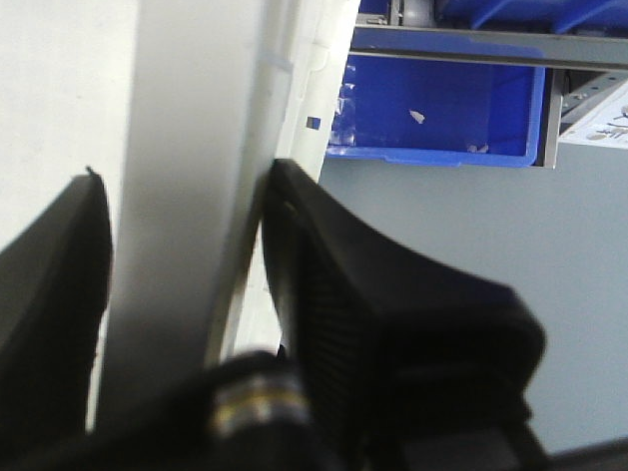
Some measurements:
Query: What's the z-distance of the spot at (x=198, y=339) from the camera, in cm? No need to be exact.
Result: The depth of the spot at (x=198, y=339) is 10 cm.
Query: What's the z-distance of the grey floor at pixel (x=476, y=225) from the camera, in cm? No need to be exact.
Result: The depth of the grey floor at pixel (x=476, y=225) is 111 cm.
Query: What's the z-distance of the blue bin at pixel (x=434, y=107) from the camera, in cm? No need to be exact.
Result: The depth of the blue bin at pixel (x=434, y=107) is 96 cm.
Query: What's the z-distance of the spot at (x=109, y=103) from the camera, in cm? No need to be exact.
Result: The depth of the spot at (x=109, y=103) is 31 cm.
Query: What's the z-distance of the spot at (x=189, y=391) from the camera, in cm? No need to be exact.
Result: The depth of the spot at (x=189, y=391) is 6 cm.
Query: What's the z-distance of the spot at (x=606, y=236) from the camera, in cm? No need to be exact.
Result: The depth of the spot at (x=606, y=236) is 110 cm.
